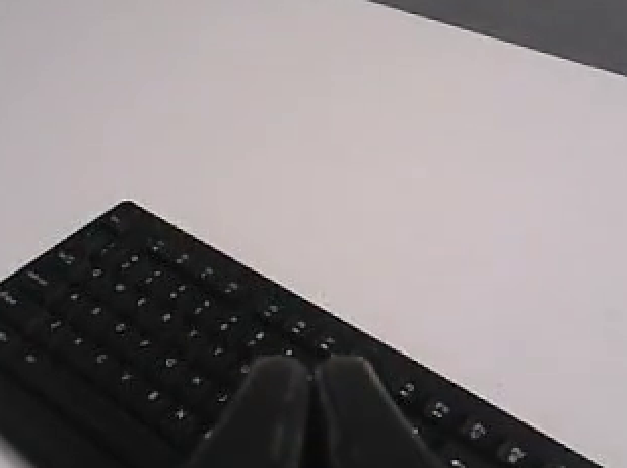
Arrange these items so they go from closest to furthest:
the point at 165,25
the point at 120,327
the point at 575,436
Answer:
1. the point at 575,436
2. the point at 120,327
3. the point at 165,25

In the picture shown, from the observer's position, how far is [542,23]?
126.1 cm

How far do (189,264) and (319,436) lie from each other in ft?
1.44

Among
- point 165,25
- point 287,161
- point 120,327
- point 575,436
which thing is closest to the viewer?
point 575,436

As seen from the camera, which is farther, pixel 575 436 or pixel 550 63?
pixel 550 63

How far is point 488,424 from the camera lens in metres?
0.44

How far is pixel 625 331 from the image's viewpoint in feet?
1.69

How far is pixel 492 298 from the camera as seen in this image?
53.8 centimetres

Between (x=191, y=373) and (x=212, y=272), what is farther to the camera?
(x=212, y=272)

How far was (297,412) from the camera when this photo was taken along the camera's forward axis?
100mm

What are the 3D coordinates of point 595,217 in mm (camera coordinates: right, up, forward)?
(165, 10, 588)

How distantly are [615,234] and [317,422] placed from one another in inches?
19.97

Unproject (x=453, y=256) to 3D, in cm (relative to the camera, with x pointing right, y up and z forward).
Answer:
(7.9, -1.3, 56.7)

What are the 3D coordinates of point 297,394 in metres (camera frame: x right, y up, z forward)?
(-0.002, -0.017, 0.104)

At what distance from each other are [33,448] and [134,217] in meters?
0.16

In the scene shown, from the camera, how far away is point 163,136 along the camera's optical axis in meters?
0.68

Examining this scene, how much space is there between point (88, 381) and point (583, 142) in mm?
356

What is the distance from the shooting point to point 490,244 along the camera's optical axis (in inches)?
22.58

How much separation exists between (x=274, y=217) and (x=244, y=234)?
23 millimetres

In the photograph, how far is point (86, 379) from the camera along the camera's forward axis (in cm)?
47.4

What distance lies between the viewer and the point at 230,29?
798mm

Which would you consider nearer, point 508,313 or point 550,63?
point 508,313

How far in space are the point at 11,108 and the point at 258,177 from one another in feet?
0.67
